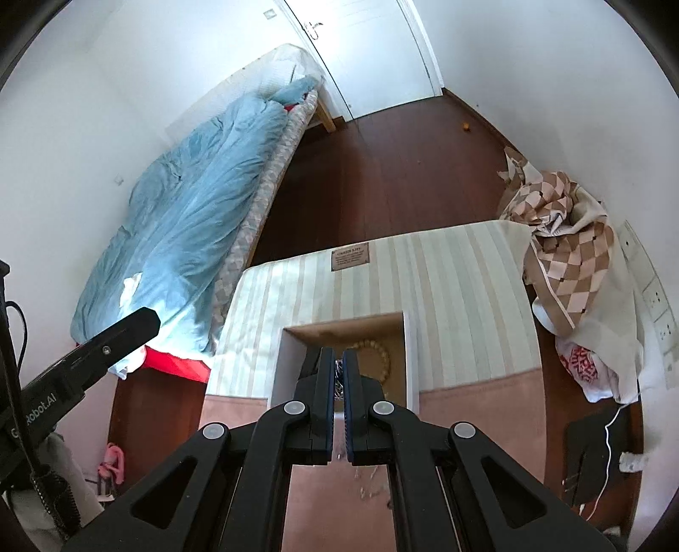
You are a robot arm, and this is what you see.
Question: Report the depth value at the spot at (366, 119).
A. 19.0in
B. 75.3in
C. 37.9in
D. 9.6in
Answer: B

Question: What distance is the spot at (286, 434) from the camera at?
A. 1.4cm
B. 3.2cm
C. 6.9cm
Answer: C

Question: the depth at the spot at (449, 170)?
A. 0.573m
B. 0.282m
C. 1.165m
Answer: C

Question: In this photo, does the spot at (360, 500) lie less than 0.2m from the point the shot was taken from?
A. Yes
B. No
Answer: B

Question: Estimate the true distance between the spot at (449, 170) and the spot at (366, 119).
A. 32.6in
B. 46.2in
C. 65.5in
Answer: B

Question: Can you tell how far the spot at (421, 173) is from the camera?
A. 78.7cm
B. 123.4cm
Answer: B

